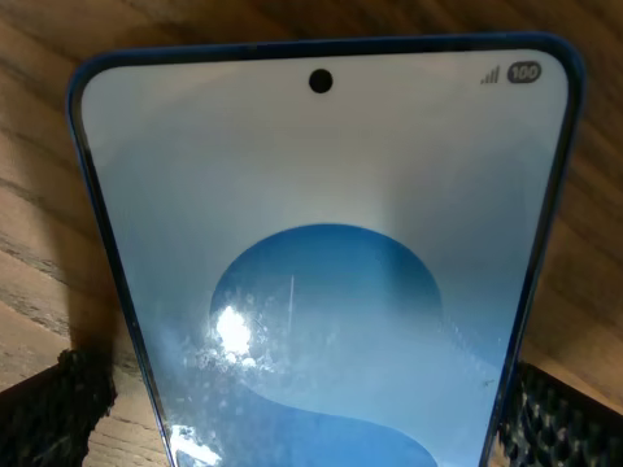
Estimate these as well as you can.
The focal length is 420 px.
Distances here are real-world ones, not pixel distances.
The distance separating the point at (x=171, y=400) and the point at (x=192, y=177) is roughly 5.2 cm.
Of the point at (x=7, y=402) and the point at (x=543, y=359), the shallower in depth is the point at (x=7, y=402).
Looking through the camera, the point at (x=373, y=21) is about 6.5 cm away.
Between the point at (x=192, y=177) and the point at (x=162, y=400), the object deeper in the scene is the point at (x=162, y=400).
